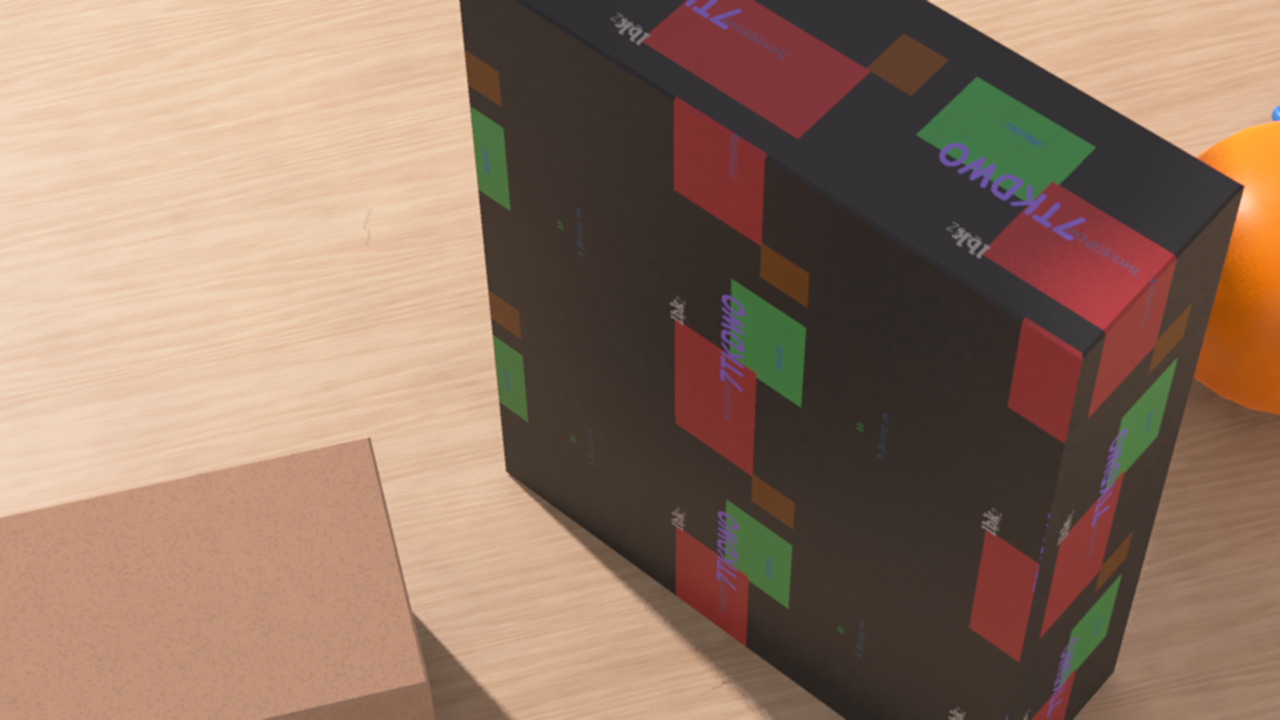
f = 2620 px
Query: Estimate depth: the spot at column 488, row 366. No need to be exact. Don't use digits.
Result: Seven hundred sixty-six millimetres
Query: farther from camera: the spot at column 1058, row 332 or the spot at column 531, row 344?
Result: The spot at column 531, row 344
Query: Give the depth of the spot at column 562, row 436 relative to the camera. No need to be exact. Don't use digits.
Result: Seven hundred two millimetres
Query: distance camera the spot at column 230, row 198
No need to be exact. Don't use digits.
Result: Eight hundred five millimetres
Query: How far away does the spot at column 473, row 257 sit from the point where this was shot? No need to be exact. Don't use digits.
Result: Seven hundred ninety millimetres
Query: Quick check: how far is the spot at column 230, row 198 from the spot at column 876, row 454? No need to be exact. Don't use digits.
Result: Two hundred eighty-seven millimetres
Query: 800 millimetres — is the spot at column 876, row 454 closer than that to the camera? Answer yes or no.
Result: Yes
